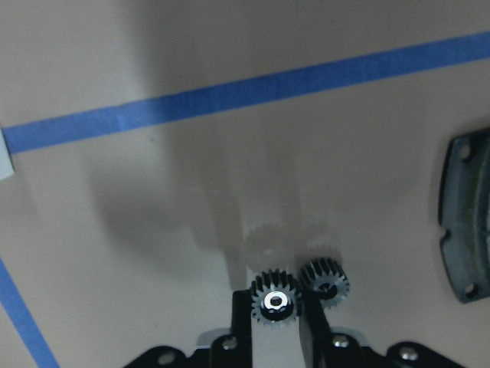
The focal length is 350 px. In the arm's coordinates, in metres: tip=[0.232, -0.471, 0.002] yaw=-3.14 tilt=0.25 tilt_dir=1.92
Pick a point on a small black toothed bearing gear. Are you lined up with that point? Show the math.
Small black toothed bearing gear: at (274, 289)
Going straight down, the gripper lands at: (274, 312)
Error right in the image ~ 0.000 m
Error up in the image ~ 0.016 m
Image right, in the arm's axes = (cos(yaw), sin(yaw)) = (cos(-3.14), sin(-3.14)) = (-1.000, -0.002)
Image up, in the arm's axes = (-sin(yaw), cos(yaw)) = (0.002, -1.000)
Move = error right * image right + error up * image up = 0.000 * (-1.000, -0.002) + 0.016 * (0.002, -1.000) = (0.000, -0.016) m
Goal = tip + move = (0.232, -0.471) + (0.000, -0.016) = (0.232, -0.487) m
Distance to move = sqrt(0.000**2 + (-0.016)**2) = 0.016 m
Lined up (within 0.02 m)? 0.016 < 0.02, so yes
